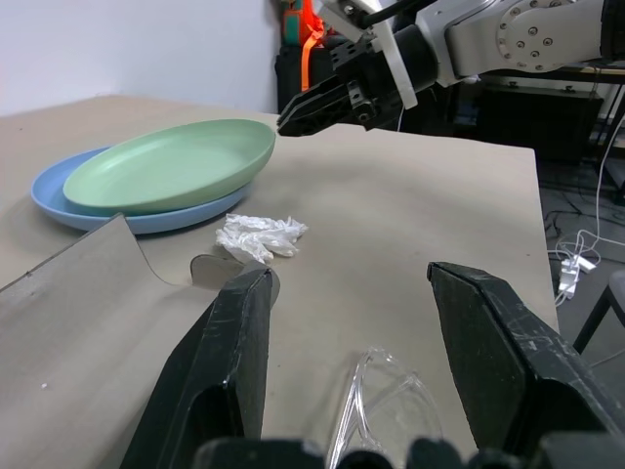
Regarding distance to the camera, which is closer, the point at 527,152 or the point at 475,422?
the point at 475,422

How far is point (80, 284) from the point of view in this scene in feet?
0.68

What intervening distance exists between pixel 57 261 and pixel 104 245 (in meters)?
0.03

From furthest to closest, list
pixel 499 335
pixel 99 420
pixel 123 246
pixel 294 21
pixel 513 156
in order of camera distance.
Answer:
pixel 294 21, pixel 513 156, pixel 123 246, pixel 99 420, pixel 499 335

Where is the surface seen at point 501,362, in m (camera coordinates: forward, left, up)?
(0.066, -0.032, -0.022)

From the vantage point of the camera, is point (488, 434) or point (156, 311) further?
point (156, 311)

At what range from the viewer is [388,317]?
0.23 metres

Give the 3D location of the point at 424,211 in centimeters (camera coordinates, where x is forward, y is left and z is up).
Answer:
(34.9, -10.0, 2.3)

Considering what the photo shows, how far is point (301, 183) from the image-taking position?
1.280 feet

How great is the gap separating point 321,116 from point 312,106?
0.01 m

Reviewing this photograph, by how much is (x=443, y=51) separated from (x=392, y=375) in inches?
8.78

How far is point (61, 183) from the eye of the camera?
1.180 ft

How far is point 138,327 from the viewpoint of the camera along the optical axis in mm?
219

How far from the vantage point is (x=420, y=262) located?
28.0cm

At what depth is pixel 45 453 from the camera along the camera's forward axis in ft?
0.53

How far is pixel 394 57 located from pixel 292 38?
1238mm

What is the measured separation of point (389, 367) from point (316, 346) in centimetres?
4.0

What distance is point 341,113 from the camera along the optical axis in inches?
11.94

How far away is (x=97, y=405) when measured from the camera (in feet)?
0.59

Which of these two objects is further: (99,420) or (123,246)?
(123,246)

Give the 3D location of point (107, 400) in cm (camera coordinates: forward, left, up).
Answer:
(18.4, 9.9, -7.9)

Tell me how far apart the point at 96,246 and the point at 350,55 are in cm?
20.9

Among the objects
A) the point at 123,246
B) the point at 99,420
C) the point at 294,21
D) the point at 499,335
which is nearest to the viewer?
the point at 499,335
